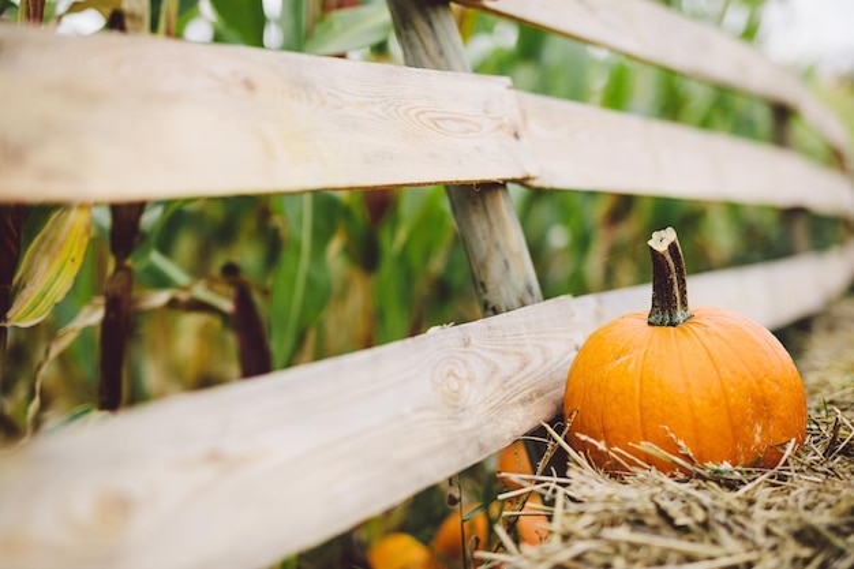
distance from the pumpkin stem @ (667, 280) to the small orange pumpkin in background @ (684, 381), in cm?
9.2 centimeters.

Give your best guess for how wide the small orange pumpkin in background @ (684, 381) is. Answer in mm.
195 millimeters.

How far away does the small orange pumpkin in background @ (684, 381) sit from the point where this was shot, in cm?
81.2 centimeters.

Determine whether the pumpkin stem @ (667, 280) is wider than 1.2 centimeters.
Yes.

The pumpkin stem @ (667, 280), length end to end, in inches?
3.2 inches.

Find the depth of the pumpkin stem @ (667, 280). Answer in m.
0.854 meters.

